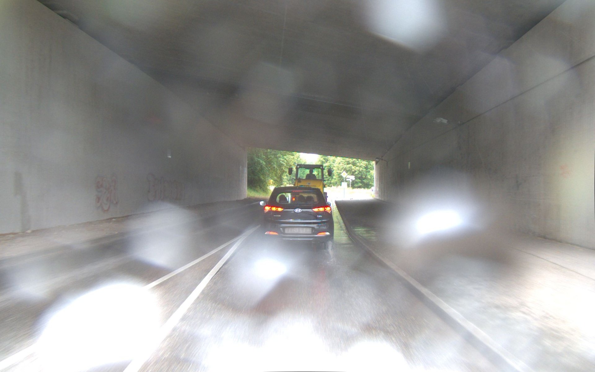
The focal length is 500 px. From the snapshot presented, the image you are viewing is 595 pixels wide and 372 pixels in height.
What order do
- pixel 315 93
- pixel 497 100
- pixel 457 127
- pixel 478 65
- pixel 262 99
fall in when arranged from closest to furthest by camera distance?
pixel 497 100
pixel 478 65
pixel 457 127
pixel 315 93
pixel 262 99

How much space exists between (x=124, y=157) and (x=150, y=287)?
14136 millimetres

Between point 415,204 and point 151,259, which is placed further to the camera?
point 415,204

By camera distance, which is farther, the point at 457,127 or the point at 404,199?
the point at 404,199

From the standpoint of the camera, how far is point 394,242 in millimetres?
12310

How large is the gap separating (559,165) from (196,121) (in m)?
23.3

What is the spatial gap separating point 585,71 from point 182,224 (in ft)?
46.2

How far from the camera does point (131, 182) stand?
2105 centimetres

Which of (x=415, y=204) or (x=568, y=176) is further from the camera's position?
(x=415, y=204)

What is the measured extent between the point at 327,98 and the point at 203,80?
22.8ft

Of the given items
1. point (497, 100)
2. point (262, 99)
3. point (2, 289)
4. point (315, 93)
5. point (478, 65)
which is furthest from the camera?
point (262, 99)

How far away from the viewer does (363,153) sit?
53.2 metres

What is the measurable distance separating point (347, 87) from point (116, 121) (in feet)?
37.4

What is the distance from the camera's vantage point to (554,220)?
12701 mm

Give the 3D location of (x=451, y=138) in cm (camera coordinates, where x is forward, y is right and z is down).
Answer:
(2329, 692, -197)

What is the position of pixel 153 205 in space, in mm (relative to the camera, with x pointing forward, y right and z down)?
(23655, -7056, 999)

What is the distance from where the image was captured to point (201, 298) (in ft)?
22.1

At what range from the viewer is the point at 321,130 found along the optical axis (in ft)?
131

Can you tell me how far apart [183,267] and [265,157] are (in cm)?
4872

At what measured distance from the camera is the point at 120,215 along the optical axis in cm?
2002

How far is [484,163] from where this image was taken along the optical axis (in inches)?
724

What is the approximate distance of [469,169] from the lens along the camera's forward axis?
2020cm

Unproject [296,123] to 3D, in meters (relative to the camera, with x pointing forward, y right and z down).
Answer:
(37.39, -0.45, -4.22)
